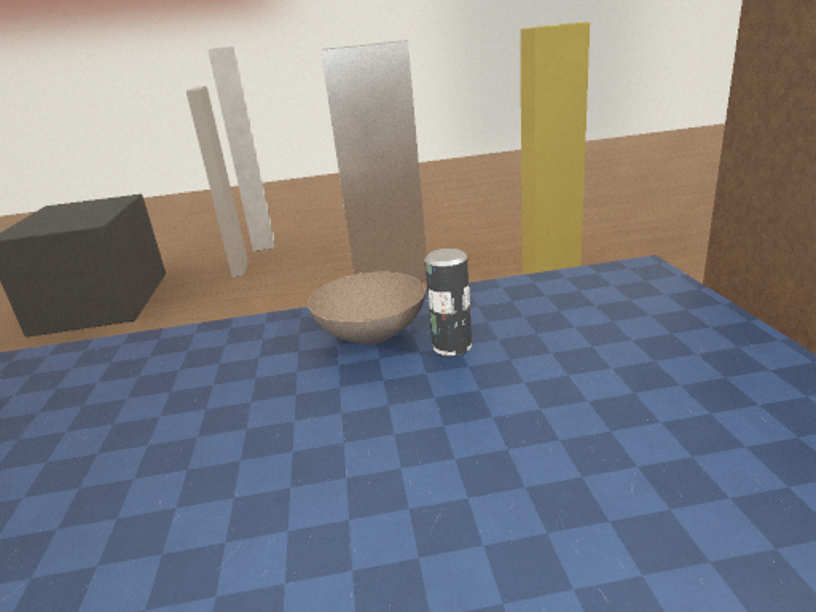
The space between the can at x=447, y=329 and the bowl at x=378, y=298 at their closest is 2cm.
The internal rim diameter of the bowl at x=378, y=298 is 16cm.
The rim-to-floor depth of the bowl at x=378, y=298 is 6cm.
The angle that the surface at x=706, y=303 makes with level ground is 0 degrees.
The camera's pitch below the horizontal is 25 degrees.
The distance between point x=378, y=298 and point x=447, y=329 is 18cm.
